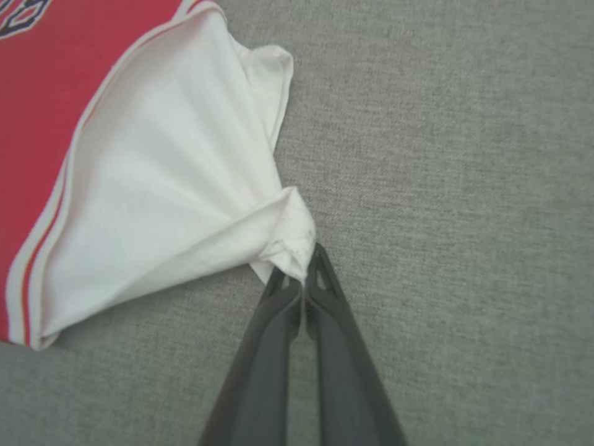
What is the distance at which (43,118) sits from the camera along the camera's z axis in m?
0.134

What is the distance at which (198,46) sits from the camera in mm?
135

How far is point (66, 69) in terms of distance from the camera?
142mm

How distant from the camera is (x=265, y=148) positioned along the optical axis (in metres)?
0.123

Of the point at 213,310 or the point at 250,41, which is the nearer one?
the point at 213,310

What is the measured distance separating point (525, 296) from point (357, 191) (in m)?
0.074

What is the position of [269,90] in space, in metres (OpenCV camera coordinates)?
(-0.013, -0.061, 0.139)

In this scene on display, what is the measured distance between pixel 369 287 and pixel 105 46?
16.6 centimetres

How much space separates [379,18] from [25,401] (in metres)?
0.233

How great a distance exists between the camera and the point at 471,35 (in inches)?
5.64

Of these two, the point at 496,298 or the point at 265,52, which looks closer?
the point at 496,298

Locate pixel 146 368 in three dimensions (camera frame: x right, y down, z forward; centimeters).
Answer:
(-5.8, 5.6, 11.6)

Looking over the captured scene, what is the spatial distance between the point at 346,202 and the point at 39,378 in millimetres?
144

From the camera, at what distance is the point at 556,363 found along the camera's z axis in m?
0.107

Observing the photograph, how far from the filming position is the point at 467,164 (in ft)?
0.420

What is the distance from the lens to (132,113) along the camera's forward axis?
0.426 ft

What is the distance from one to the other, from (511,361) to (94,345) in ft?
0.521

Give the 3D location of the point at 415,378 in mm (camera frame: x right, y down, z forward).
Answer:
(42, 56, 109)

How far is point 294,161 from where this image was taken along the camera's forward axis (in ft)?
0.437

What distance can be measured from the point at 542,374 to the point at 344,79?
0.467 ft
